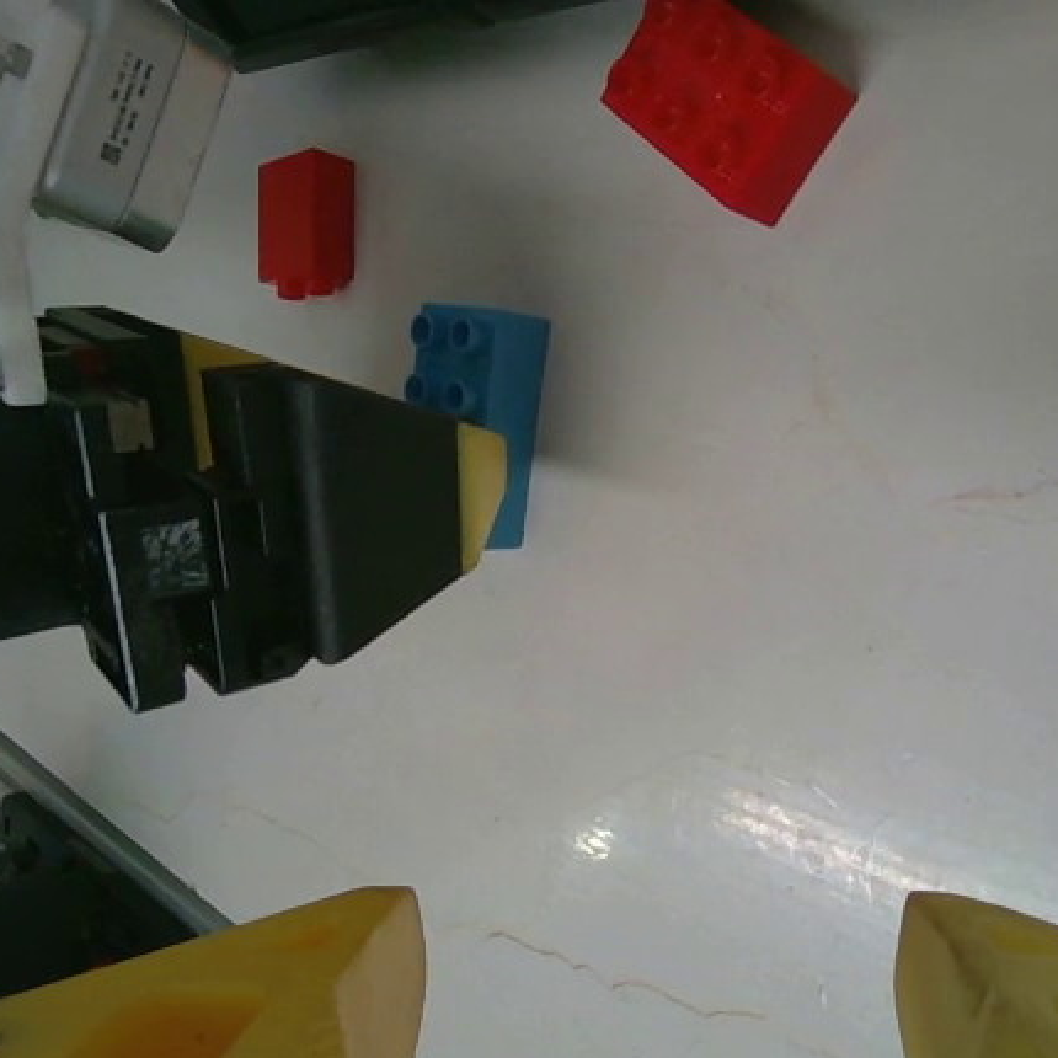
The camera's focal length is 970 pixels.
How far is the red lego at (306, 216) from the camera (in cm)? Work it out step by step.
Physical size: about 4.4 cm
Opposite edges: (306, 151), (306, 296)
Size in pixels = 296 - 151 = 145 px
Depth = focal length * physical size / size in pixels = 970 * 4.4 / 145 = 29.4 cm
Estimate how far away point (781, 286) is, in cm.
21.7
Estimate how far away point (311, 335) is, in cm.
33.0
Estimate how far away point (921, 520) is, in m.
0.200
